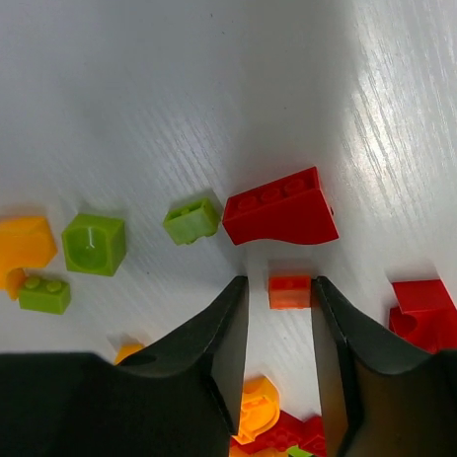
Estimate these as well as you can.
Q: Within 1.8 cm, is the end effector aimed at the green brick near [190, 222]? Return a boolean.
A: false
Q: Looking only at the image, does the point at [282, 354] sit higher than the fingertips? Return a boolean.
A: false
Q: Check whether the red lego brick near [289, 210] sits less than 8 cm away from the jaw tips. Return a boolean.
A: true
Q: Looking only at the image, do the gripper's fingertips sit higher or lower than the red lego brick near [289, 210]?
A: lower
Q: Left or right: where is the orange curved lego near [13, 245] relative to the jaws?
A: left
